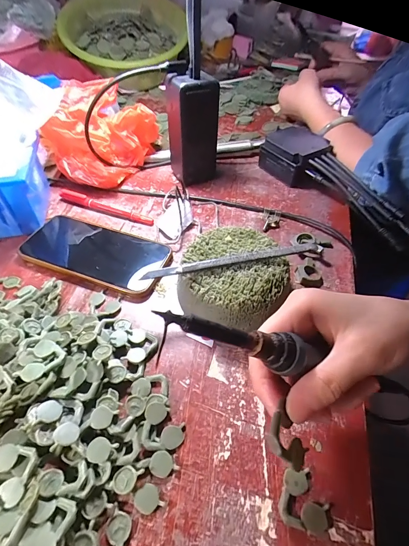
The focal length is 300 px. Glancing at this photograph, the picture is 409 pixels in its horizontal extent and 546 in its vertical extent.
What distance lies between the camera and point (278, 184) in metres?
0.444

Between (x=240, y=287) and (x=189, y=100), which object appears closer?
(x=240, y=287)

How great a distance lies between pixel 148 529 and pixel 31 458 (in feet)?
0.279

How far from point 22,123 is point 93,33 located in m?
0.451

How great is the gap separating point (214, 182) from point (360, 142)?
0.756ft

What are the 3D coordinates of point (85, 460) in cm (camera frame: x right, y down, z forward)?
(-7.8, 12.4, 19.7)

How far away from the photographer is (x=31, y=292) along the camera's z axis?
0.954 ft

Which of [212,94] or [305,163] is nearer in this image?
[212,94]

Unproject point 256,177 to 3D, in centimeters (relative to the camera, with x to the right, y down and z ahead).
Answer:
(7.8, -14.5, 45.5)

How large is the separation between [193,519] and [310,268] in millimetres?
244

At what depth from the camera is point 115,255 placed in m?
0.333

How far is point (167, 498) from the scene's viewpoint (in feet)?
0.640

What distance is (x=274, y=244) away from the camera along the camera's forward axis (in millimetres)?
296

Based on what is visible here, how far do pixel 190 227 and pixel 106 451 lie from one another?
254mm

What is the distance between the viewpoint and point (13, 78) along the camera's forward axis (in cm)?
33.9

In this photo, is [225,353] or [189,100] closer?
[225,353]

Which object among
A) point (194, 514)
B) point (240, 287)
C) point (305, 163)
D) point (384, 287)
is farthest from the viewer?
point (384, 287)

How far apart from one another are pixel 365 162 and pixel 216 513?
0.416 metres

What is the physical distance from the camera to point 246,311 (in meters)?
0.256

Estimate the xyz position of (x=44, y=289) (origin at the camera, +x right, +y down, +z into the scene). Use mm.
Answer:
(-151, 16, 284)

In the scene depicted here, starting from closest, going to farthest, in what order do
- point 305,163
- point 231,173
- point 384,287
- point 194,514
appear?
point 194,514 → point 305,163 → point 231,173 → point 384,287

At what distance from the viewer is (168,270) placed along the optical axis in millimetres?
266

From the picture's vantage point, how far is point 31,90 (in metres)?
0.346
